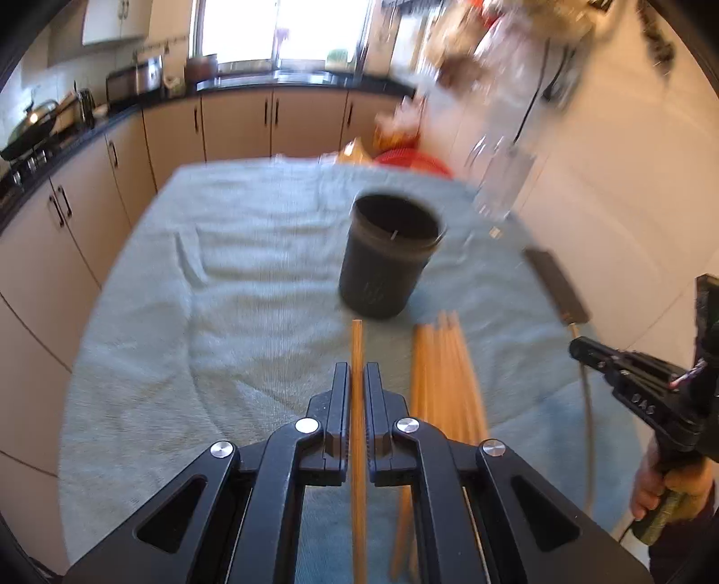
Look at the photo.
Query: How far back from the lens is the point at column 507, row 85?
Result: 474 mm.
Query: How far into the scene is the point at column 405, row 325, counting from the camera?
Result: 276 mm.
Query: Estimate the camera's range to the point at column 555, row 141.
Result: 455 mm.
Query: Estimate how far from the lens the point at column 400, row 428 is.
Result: 74 mm.
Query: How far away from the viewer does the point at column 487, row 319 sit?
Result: 303 mm.
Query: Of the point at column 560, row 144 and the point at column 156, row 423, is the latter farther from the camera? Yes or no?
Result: No.
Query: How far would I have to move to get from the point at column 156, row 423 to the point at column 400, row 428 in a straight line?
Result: 207 mm.
